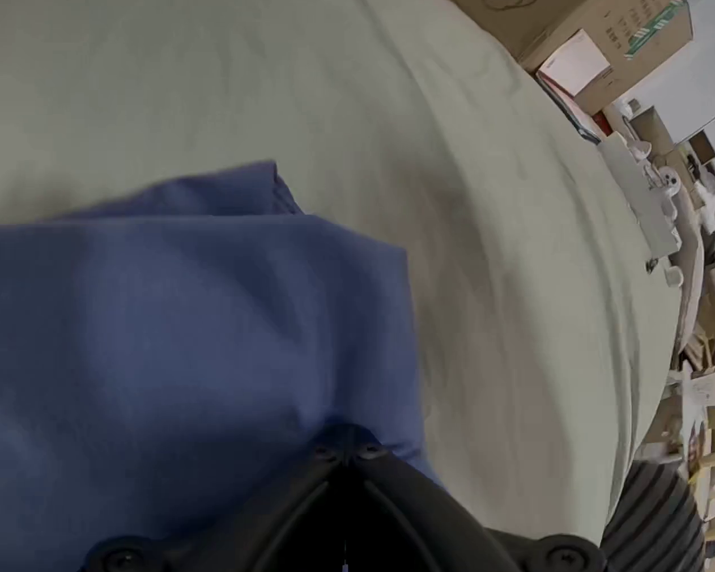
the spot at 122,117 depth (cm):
10.2
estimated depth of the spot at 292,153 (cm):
13.3
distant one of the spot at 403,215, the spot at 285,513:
spot at 403,215
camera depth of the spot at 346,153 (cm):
14.8
